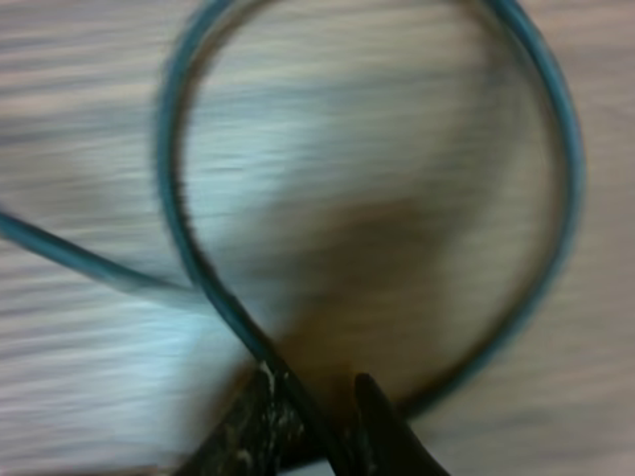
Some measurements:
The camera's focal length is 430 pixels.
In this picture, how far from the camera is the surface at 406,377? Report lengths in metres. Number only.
0.105

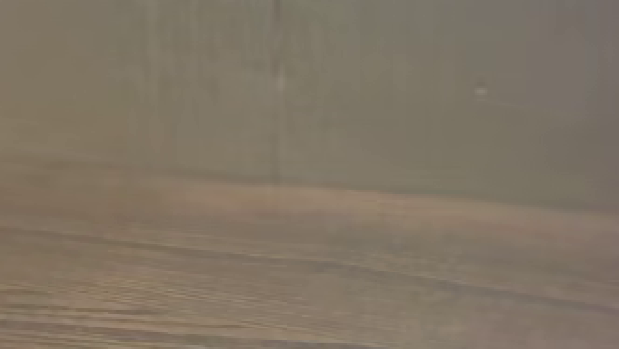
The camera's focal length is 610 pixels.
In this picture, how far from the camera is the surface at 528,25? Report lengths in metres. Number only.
0.569

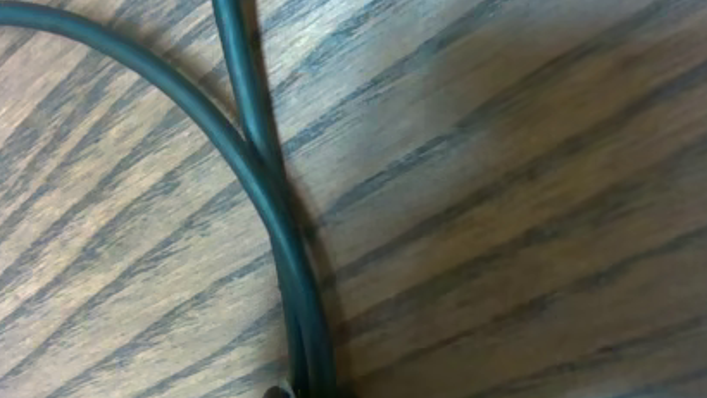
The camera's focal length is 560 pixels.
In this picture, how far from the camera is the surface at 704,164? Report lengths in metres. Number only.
0.076

